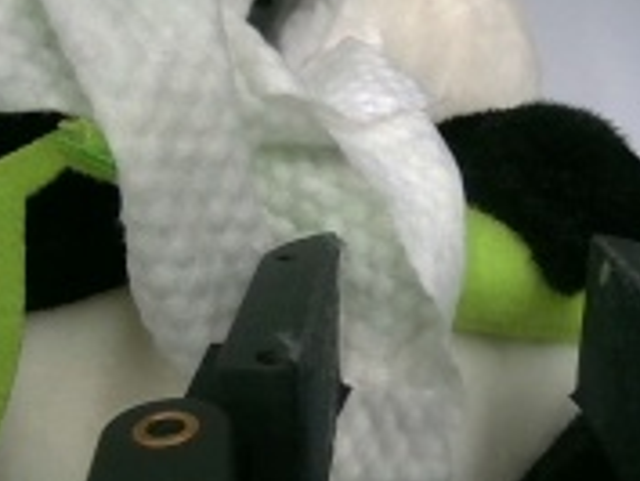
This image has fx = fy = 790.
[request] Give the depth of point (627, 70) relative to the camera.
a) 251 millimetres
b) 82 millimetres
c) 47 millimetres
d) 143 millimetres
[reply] a) 251 millimetres
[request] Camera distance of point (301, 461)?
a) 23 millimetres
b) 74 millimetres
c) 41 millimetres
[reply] b) 74 millimetres
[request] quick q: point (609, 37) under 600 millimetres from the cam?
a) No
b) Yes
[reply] b) Yes
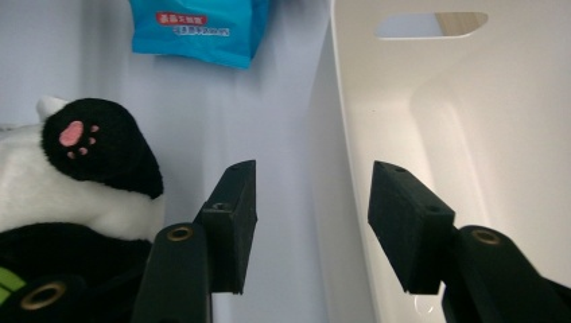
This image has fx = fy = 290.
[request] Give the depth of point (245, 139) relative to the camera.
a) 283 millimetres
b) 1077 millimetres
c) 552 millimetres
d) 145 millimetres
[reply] a) 283 millimetres
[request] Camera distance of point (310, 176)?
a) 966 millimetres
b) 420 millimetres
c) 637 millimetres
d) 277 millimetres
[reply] d) 277 millimetres
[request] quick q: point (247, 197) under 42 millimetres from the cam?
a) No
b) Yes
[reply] a) No
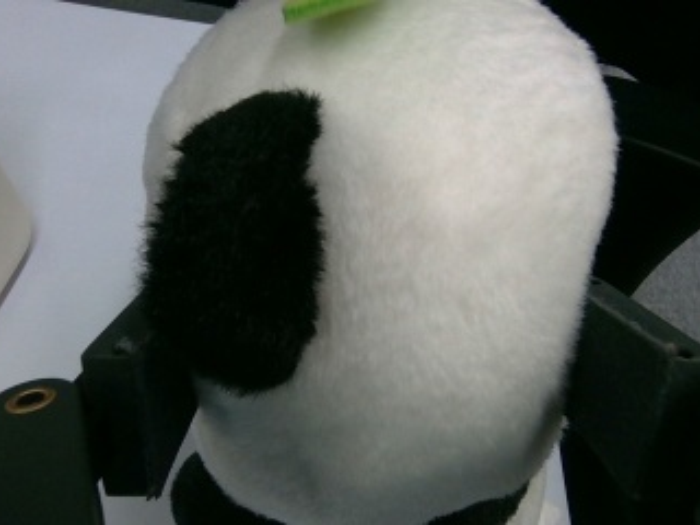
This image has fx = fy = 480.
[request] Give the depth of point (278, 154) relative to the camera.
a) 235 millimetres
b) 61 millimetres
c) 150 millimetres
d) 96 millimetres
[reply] b) 61 millimetres
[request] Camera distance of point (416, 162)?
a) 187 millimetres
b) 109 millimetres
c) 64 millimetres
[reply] c) 64 millimetres
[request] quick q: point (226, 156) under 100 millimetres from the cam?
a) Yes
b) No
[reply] a) Yes
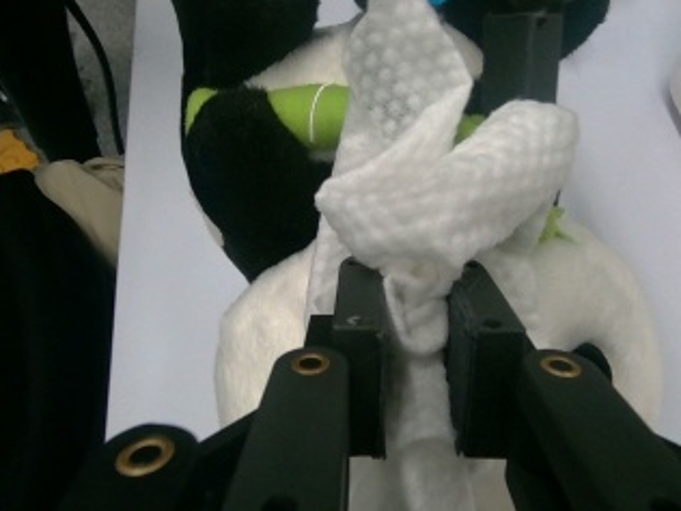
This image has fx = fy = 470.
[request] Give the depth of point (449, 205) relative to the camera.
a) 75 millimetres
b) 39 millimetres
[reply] a) 75 millimetres
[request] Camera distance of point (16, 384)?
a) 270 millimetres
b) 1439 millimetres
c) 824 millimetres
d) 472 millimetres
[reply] a) 270 millimetres
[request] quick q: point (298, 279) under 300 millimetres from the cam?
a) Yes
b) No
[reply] a) Yes
